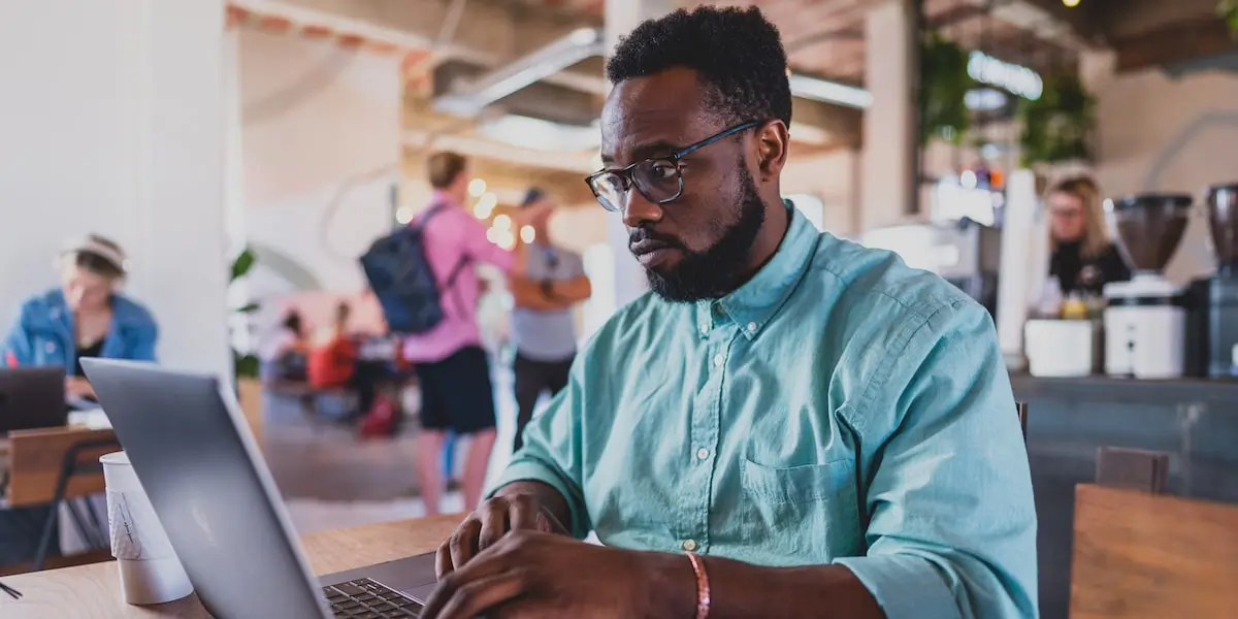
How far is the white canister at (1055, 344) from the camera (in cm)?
230.1
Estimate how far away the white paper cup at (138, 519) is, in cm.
91.4
